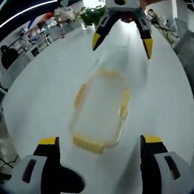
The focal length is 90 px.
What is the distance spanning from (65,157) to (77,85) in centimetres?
19.4

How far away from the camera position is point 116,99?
7.48 inches

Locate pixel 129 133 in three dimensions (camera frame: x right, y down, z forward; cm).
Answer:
(6.1, 6.9, 14.4)

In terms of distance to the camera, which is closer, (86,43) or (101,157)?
(101,157)

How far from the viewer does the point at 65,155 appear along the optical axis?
0.14 metres

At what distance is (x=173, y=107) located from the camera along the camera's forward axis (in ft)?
0.46

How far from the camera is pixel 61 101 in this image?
0.740 feet

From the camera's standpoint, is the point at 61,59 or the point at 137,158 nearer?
the point at 137,158

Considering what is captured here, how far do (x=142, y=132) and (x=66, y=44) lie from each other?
0.68 meters

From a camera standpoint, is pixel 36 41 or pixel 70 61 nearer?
pixel 70 61

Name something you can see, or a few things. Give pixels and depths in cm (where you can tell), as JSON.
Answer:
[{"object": "clear plastic food container", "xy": [100, 111]}, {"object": "white table", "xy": [41, 101], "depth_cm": 25.1}]

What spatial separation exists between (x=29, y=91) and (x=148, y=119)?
1.499ft

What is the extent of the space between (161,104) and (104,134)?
14.5 cm

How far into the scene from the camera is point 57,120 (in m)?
0.20

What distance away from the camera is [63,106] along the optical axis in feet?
0.71

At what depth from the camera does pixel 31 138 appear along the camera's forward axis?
18.2cm

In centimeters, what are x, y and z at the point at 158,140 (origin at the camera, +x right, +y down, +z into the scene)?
(7.4, 5.3, 7.4)

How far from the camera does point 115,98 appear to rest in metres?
0.19
